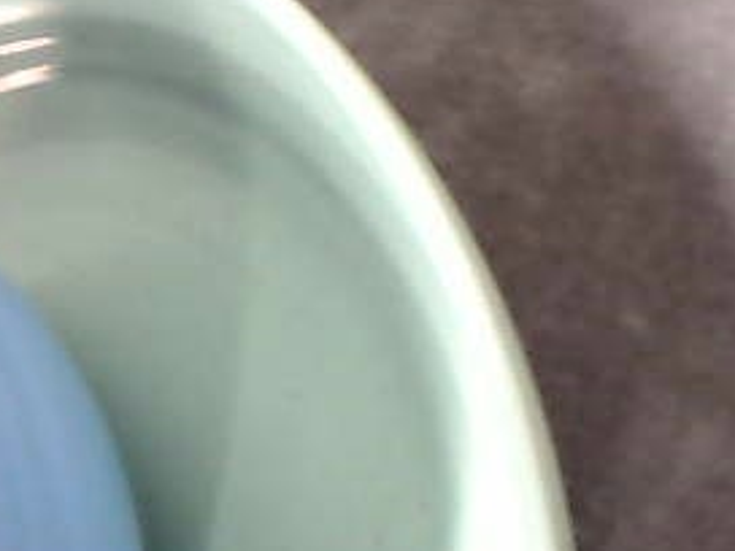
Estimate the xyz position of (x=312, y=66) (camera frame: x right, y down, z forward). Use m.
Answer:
(-0.006, -0.024, 0.143)

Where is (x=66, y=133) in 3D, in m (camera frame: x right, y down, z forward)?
(-0.040, -0.019, 0.176)

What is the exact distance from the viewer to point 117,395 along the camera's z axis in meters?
0.17

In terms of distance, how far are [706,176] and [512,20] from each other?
36mm

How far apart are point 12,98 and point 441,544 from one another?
8.9 centimetres

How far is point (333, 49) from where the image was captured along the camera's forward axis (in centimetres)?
14.2

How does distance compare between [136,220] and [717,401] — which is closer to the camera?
[717,401]

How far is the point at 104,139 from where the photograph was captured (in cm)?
17.2

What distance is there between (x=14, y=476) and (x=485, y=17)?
0.08m

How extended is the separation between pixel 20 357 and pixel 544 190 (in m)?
0.07

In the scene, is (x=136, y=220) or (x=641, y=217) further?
(x=136, y=220)

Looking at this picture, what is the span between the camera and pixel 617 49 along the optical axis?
15.2cm

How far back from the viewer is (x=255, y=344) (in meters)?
0.16

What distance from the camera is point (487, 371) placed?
126 millimetres

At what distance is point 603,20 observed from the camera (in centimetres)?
15.4

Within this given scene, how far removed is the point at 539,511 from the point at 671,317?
0.123 ft

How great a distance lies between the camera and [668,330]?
5.59 inches

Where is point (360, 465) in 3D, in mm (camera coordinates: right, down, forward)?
(-1, 23, 150)

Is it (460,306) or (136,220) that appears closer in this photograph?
(460,306)

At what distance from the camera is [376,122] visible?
0.14 metres

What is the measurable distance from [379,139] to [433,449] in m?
0.04
